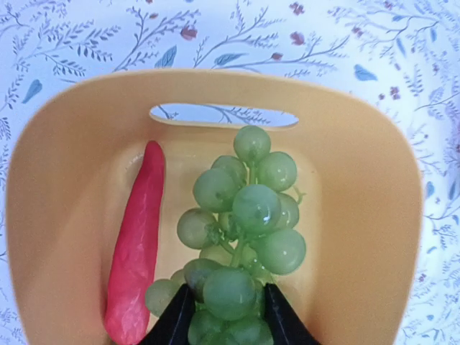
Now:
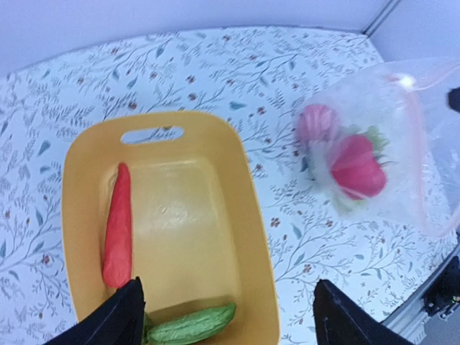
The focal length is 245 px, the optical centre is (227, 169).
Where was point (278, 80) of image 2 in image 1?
[418, 52]
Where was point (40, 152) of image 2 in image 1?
[27, 97]
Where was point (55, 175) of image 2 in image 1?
hidden
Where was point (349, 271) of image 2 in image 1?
[414, 333]
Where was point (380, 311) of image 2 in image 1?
out of view
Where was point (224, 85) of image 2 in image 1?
[349, 34]
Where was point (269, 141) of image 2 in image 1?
hidden
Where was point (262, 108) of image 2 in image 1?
[396, 90]
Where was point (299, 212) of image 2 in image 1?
hidden
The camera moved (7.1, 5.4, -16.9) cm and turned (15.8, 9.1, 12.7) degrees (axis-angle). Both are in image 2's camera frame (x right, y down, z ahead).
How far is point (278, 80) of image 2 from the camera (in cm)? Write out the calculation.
Same point in image 1: (418, 52)
Lens distortion: too large to triangulate
Estimated depth ~ 46.8 cm
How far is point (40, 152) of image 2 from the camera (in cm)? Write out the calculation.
Same point in image 1: (27, 97)
Lens distortion: too large to triangulate
Estimated depth ~ 32.9 cm
